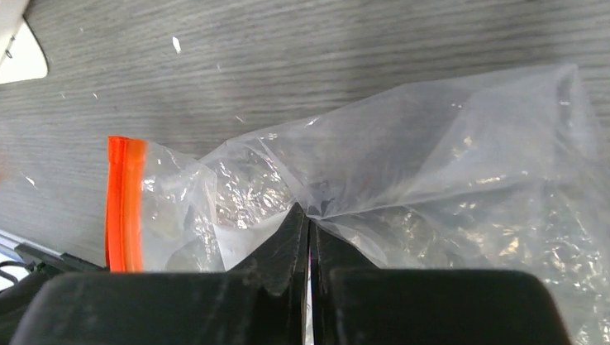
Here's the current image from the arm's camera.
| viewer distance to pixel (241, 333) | 3.4 cm |
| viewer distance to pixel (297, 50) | 11.5 cm |
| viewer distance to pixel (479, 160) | 10.1 cm |
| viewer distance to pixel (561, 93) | 8.3 cm |
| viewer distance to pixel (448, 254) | 12.2 cm |
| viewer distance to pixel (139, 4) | 14.0 cm |
